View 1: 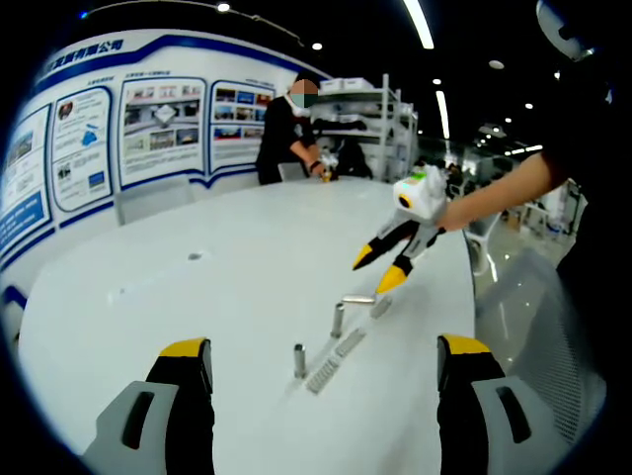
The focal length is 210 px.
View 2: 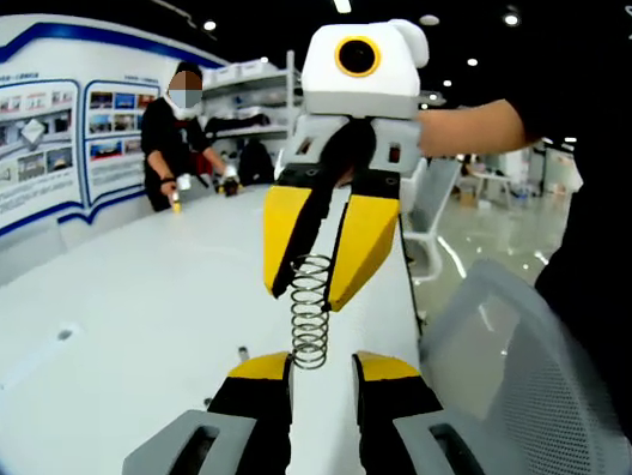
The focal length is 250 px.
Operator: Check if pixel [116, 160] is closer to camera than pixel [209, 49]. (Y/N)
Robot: Y
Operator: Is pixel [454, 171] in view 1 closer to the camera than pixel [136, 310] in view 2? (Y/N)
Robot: N
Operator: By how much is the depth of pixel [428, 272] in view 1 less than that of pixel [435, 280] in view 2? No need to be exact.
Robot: 60 centimeters
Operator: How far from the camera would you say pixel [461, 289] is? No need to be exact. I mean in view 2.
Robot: 31 centimeters
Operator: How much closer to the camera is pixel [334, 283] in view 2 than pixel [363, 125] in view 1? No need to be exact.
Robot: 205 centimeters
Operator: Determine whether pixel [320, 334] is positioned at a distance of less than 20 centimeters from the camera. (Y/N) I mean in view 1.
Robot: N
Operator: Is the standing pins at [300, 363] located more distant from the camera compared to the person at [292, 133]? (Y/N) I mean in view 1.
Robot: N
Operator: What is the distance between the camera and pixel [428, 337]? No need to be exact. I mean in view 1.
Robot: 27 centimeters
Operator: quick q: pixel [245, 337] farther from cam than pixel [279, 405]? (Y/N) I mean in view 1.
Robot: Y
